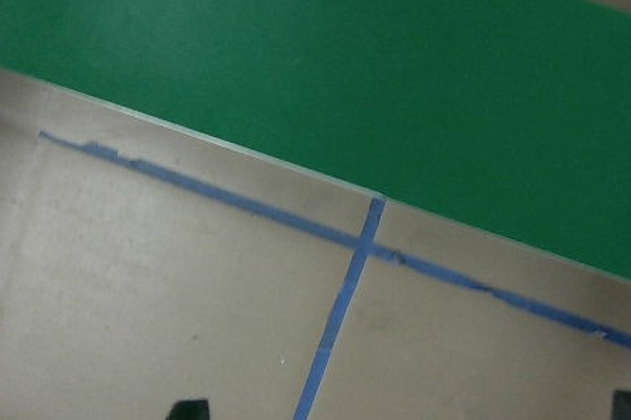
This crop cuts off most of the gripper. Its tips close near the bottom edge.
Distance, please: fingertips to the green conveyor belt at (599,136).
26.1 cm

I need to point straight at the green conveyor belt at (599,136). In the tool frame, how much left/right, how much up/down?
right: 12.5 cm and up: 5.9 cm

